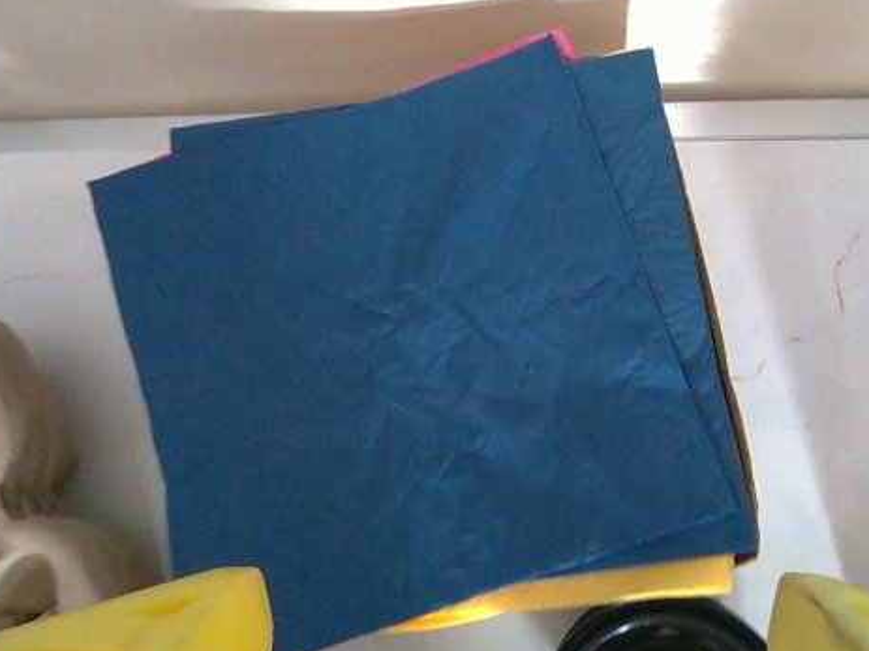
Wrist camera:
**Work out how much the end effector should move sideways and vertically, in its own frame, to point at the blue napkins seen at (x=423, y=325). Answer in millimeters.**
36 mm to the left, 47 mm down

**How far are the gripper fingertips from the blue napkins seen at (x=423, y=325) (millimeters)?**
192 mm

